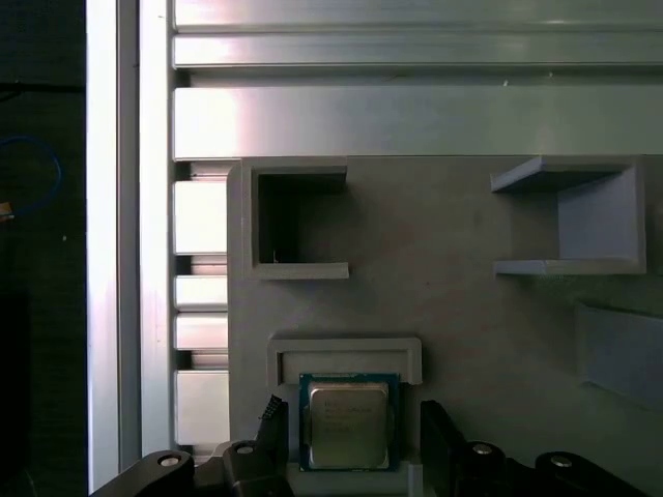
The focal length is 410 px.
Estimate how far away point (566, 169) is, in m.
0.130
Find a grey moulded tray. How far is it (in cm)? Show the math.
Location: (599, 191)
Endpoints: (568, 156), (568, 273)
Span in pixels = 273 - 156 = 117 px
True span: about 3.7 cm
Distance = focal length * true span / span in pixels = 410 * 3.7 / 117 = 13.0 cm
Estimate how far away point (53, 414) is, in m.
1.007
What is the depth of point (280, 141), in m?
0.172
